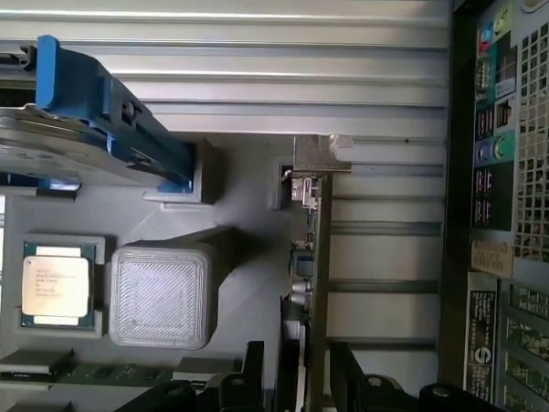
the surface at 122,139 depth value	10.6 cm
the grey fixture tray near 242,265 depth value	23.5 cm
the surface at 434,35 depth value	24.2 cm
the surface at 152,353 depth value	23.0 cm
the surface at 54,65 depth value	7.6 cm
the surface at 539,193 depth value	16.9 cm
